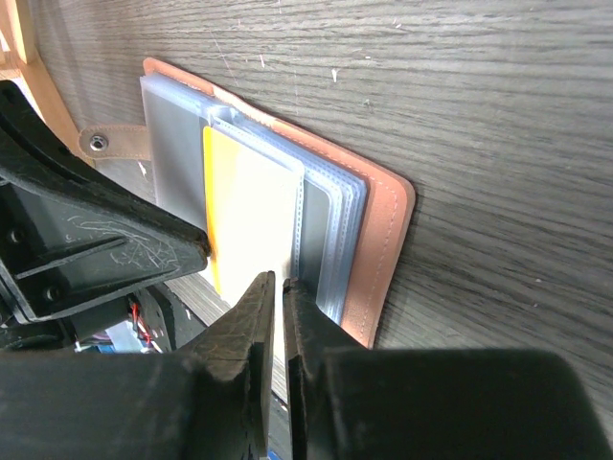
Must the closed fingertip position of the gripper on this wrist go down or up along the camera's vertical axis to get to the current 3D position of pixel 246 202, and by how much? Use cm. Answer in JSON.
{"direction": "up", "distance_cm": 3.0}

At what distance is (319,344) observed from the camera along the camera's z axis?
0.276 feet

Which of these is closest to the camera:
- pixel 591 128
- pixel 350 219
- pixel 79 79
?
pixel 591 128

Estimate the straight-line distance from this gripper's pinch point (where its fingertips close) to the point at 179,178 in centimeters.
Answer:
8.6

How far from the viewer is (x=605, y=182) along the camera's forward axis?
0.079 metres

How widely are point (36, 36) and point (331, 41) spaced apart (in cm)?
39.1

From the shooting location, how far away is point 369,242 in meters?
0.126

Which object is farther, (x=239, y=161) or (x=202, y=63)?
(x=202, y=63)

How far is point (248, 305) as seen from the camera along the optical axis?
109 mm

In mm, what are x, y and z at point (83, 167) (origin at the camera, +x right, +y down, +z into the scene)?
(-101, -28, 183)

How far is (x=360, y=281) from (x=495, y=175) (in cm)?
5.5

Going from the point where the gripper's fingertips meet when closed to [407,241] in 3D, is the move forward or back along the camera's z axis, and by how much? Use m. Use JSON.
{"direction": "back", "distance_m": 0.028}

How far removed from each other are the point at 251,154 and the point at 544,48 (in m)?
0.091

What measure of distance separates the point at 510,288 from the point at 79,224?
15.6cm

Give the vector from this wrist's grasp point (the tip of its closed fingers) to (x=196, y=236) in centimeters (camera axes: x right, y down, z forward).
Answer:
(-3.8, -1.7, 3.2)

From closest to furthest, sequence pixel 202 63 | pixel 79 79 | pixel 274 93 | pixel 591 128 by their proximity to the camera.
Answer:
pixel 591 128 → pixel 274 93 → pixel 202 63 → pixel 79 79

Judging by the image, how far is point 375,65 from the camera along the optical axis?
10.9 centimetres

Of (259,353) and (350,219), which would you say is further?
(350,219)

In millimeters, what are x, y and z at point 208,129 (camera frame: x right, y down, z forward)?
(-39, -39, 161)

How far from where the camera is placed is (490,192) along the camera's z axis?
0.318 feet

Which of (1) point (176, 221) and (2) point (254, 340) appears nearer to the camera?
(2) point (254, 340)

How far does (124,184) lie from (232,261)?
181mm

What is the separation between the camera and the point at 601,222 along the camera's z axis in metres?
0.082

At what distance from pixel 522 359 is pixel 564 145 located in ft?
0.209

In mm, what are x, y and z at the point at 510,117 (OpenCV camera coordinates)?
(42, -23, 88)

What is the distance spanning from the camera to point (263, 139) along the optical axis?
140mm

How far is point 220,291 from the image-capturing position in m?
0.208
